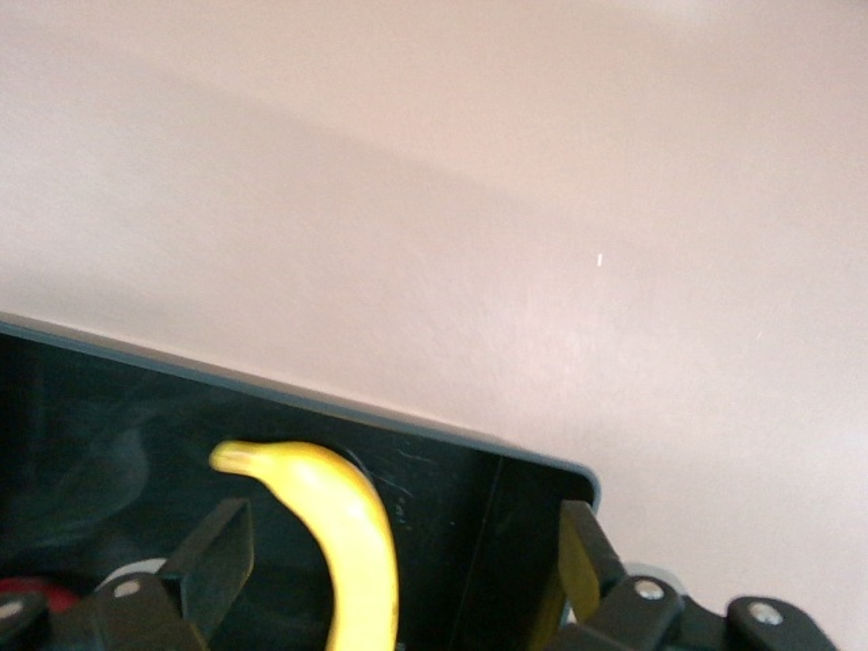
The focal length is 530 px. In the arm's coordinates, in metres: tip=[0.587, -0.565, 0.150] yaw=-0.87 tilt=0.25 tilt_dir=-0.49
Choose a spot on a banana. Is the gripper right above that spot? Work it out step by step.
Banana: pixel (318, 484)
Spot straight below the gripper: (363, 439)
Offset right in the picture ≈ -0.026 m
Offset up in the picture ≈ -0.017 m
Picture right, in the arm's axes = (cos(yaw), sin(yaw)) = (cos(-0.87), sin(-0.87)) = (0.645, -0.764)
Picture up, in the arm's axes = (-sin(yaw), cos(yaw)) = (0.764, 0.645)
Move = offset right * picture right + offset up * picture up = -0.026 * (0.645, -0.764) + (-0.017) * (0.764, 0.645) = (-0.030, 0.009) m
New position = tip + move = (0.587, -0.565) + (-0.030, 0.009) = (0.557, -0.556) m
Distance to move = sqrt((-0.030)^2 + 0.009^2) = 0.031 m
Lined up (within 0.02 m)? 0.031 >= 0.02, so no
